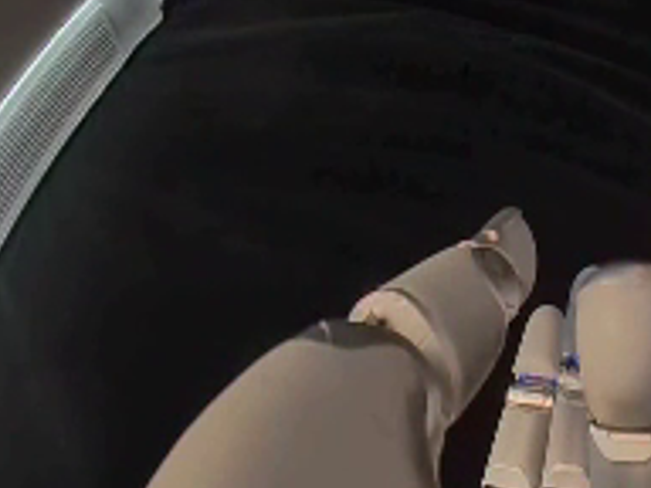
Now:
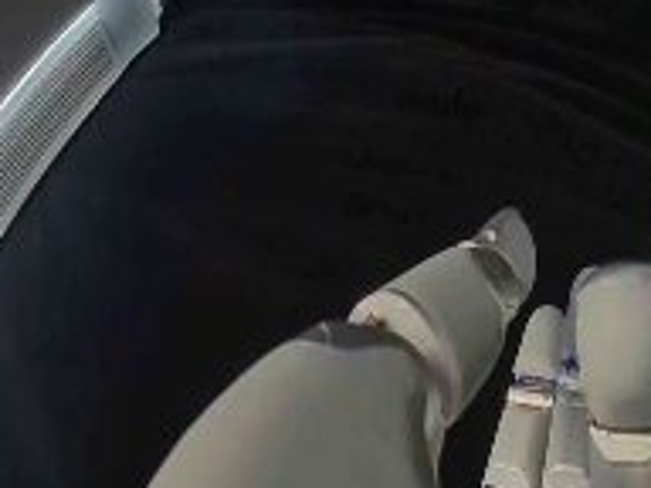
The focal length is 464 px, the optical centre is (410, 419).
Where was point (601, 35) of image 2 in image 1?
[609, 5]
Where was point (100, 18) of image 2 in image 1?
[102, 7]
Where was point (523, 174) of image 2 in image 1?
[534, 149]
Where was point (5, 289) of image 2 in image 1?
[16, 282]
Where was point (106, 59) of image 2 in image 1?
[110, 48]
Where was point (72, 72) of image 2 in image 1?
[77, 63]
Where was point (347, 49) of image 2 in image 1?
[353, 27]
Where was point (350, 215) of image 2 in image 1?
[361, 192]
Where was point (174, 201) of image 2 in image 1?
[183, 185]
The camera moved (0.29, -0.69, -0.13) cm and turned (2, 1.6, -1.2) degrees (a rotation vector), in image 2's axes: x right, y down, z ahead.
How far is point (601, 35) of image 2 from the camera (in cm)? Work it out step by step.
Same point in image 1: (609, 5)
Lens distortion: too large to triangulate
Depth ≈ 92.9 cm
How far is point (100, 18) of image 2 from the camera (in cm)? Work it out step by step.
Same point in image 1: (102, 7)
Lens distortion: too large to triangulate
Depth ≈ 106.7 cm
